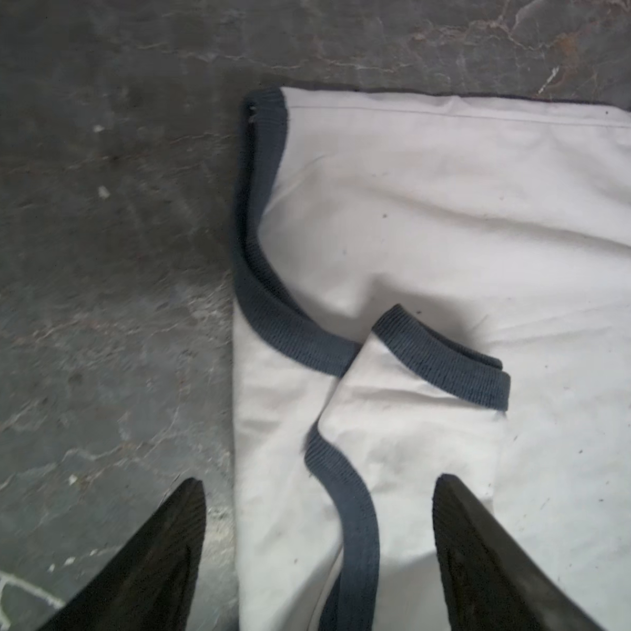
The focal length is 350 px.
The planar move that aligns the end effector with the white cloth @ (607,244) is 16 centimetres to the right and 3 centimetres up.
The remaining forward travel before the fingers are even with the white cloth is 13 centimetres.
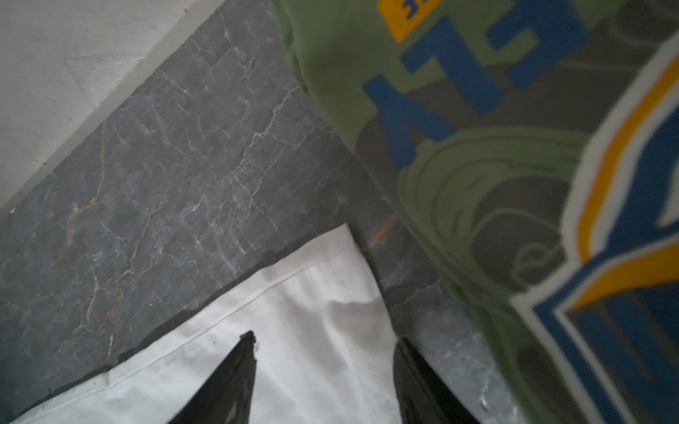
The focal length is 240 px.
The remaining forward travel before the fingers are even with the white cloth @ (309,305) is 3 centimetres.
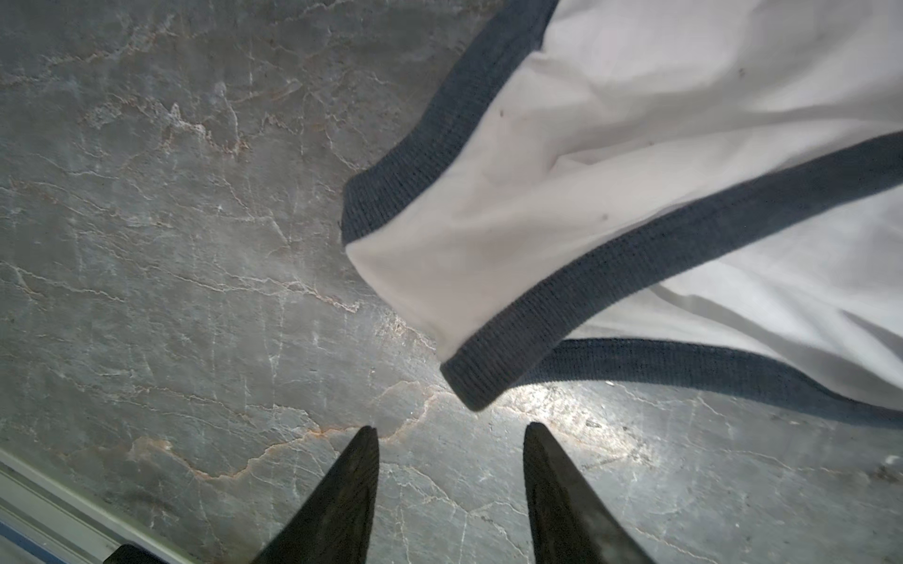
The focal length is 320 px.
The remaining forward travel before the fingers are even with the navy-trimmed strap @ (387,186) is 6 centimetres.
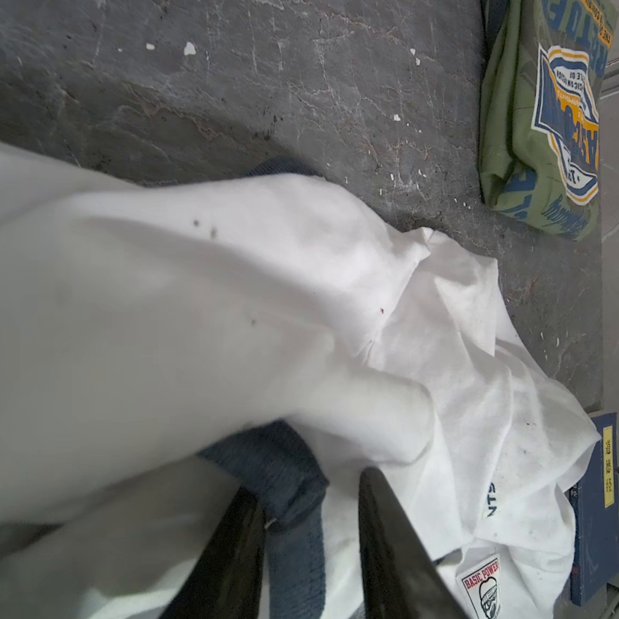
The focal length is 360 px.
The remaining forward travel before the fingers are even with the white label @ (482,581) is 8 centimetres.
